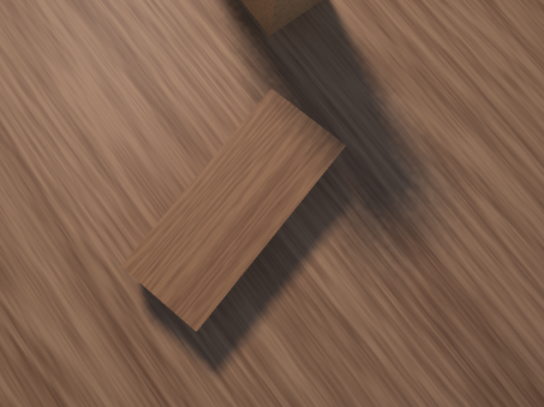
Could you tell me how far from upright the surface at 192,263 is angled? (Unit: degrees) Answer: 90°
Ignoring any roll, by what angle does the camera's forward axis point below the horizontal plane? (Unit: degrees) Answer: 81°
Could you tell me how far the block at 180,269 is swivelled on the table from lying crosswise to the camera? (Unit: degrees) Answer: 51°
